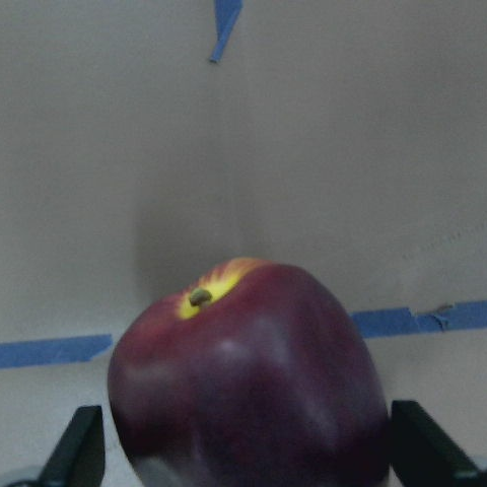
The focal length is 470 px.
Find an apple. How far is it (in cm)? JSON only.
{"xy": [248, 375], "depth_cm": 12.3}
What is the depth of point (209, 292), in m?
0.16
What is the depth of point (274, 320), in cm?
13.0
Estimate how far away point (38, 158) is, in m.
0.18
